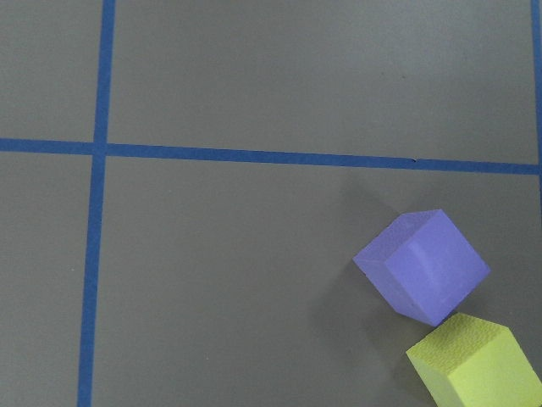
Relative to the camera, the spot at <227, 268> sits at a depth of 316 millimeters.
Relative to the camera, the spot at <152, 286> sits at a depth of 306 millimeters.
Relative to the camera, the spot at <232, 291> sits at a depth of 316 millimeters.
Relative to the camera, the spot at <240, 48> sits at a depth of 333 millimeters.
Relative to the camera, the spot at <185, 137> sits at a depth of 320 millimeters.
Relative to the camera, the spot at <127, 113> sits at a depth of 314 millimeters.
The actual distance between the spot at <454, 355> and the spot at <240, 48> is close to 296 millimeters.
